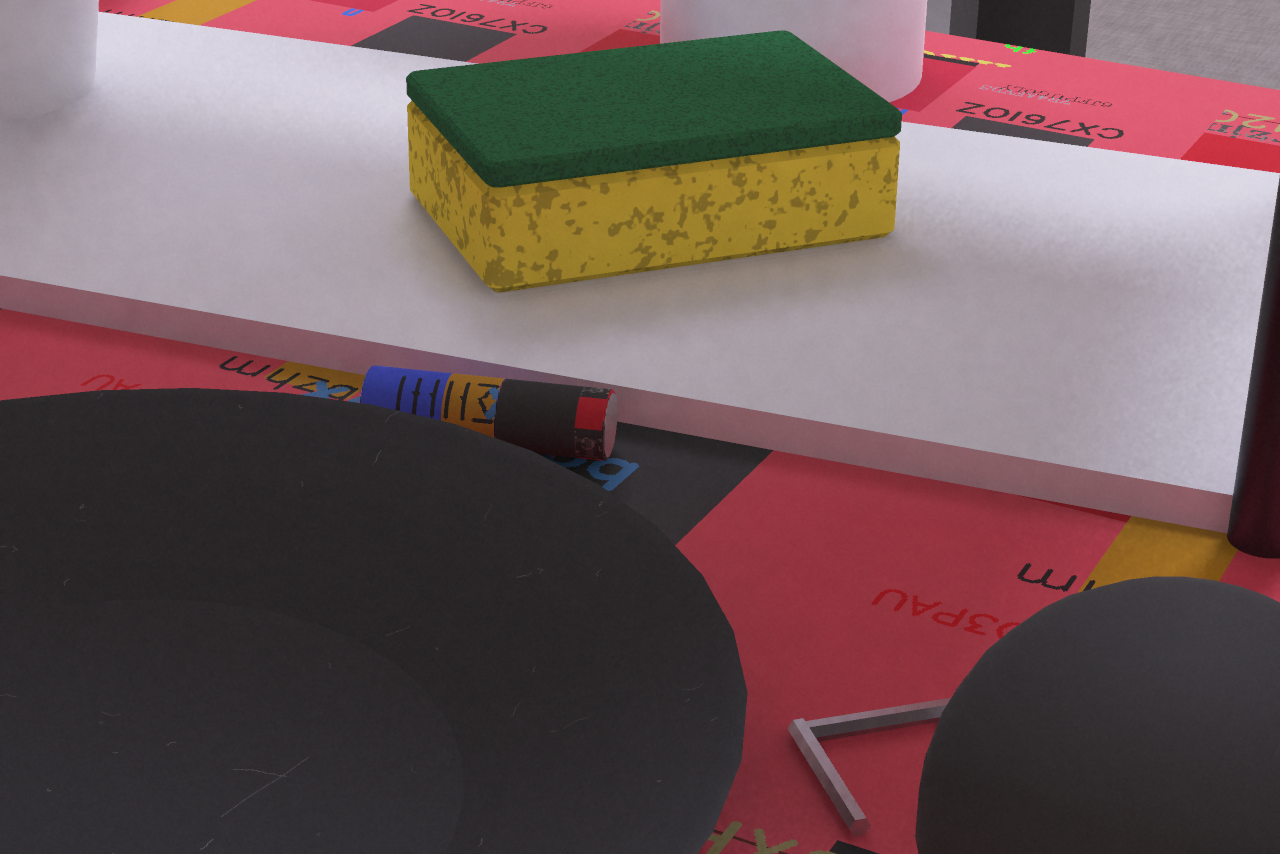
the sponge at pixel column 650, row 157 overall length: 0.117 m
range to the battery at pixel column 504, row 408: 0.468 m
direct distance the battery at pixel column 504, row 408–the sponge at pixel column 650, row 157: 0.083 m
